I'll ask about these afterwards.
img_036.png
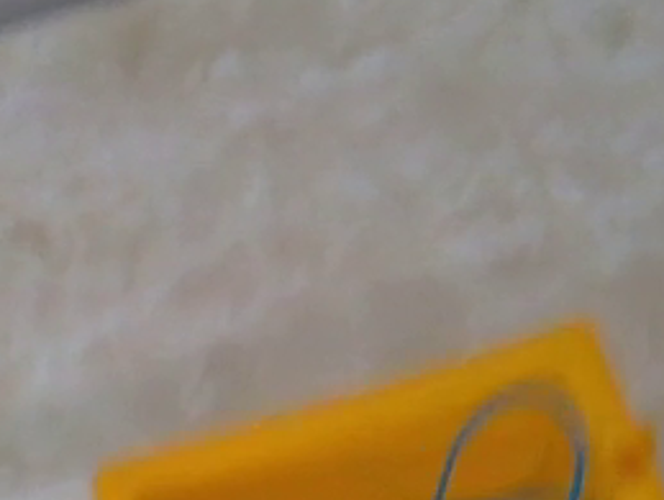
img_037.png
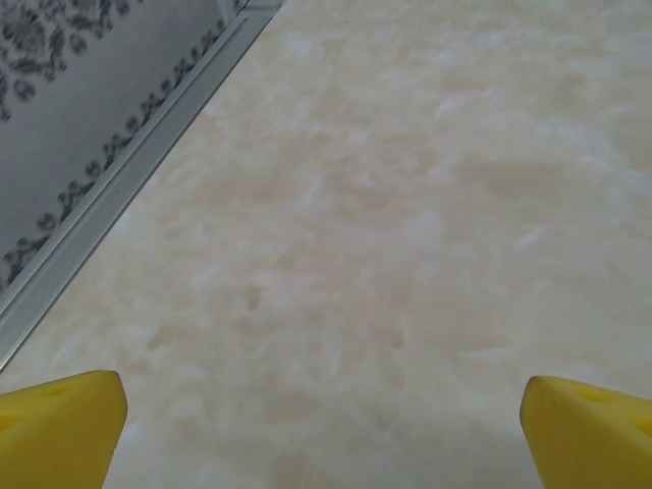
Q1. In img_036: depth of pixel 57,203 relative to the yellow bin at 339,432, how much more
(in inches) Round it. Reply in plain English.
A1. I'd say 7 inches.

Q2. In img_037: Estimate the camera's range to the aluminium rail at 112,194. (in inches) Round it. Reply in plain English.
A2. Roughly 12 inches.

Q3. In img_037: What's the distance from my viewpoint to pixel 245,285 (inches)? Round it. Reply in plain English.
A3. It's about 8 inches away.

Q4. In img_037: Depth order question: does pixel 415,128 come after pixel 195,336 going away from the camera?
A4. Yes

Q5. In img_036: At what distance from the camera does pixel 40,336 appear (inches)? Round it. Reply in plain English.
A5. Estimated at 14 inches.

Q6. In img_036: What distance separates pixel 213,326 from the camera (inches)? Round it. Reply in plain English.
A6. Its depth is about 13 inches.

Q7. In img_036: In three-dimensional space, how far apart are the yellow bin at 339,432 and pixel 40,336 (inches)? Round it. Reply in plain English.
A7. I'd say 7 inches.

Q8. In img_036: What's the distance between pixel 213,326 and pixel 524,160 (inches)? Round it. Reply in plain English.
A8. Close to 5 inches.

